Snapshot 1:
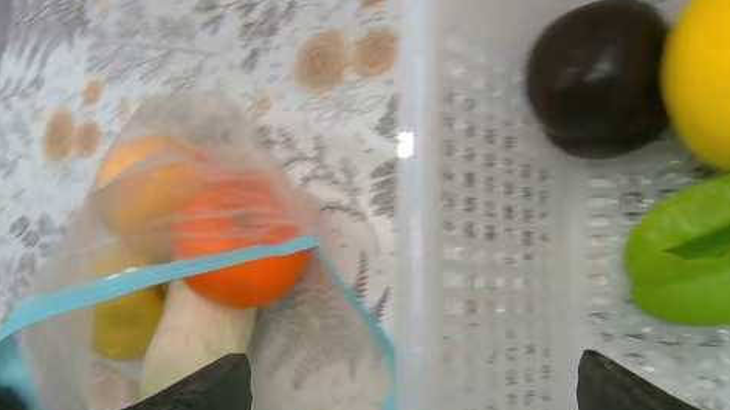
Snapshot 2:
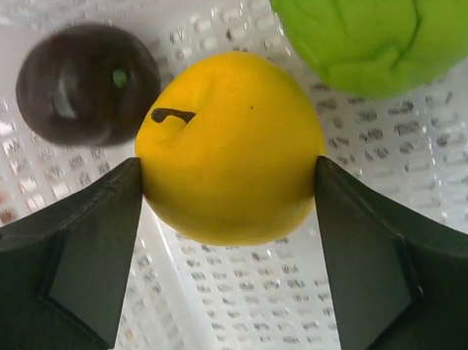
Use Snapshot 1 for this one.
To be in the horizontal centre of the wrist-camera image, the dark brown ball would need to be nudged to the left.
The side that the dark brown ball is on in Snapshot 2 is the left.
